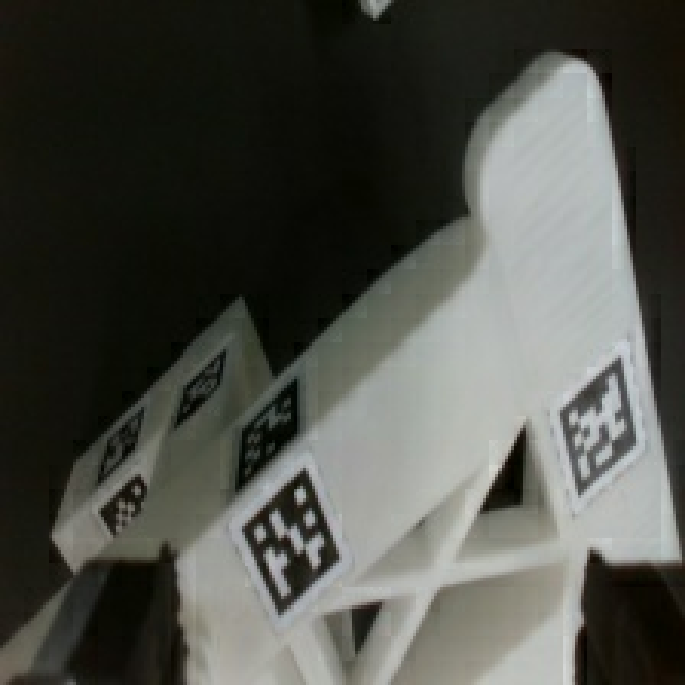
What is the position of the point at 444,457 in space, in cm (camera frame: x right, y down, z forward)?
(2.6, 1.8, 12.8)

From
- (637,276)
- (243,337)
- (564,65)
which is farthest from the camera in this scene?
(637,276)

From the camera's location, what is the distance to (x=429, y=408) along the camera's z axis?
0.125 m

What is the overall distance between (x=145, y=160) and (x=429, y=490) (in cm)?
14.4

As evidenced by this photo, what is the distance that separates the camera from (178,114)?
0.653ft

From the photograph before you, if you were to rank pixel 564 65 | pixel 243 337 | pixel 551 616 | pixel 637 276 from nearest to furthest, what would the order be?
1. pixel 564 65
2. pixel 551 616
3. pixel 243 337
4. pixel 637 276

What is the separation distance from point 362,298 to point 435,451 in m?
0.035

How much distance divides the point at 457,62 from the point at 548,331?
9.7 centimetres

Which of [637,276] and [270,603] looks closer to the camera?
[270,603]

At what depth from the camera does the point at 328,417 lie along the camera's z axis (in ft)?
0.403

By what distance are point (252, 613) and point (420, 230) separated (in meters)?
0.126

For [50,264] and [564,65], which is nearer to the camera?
[564,65]

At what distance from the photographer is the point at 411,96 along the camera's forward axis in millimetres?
206

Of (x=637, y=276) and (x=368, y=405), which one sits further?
(x=637, y=276)

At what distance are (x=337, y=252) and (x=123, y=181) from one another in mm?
92

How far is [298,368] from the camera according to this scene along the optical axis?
0.477 ft

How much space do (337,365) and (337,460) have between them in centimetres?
1.6

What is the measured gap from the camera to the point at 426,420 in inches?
4.93

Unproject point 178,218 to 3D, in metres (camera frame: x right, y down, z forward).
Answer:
(-0.073, -0.029, 0.208)

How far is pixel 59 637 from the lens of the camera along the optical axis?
2.74 inches

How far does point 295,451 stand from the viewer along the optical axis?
12.4 centimetres

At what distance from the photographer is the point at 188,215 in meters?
0.208

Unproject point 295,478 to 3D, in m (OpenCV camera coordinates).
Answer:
(-0.014, 0.021, 0.125)
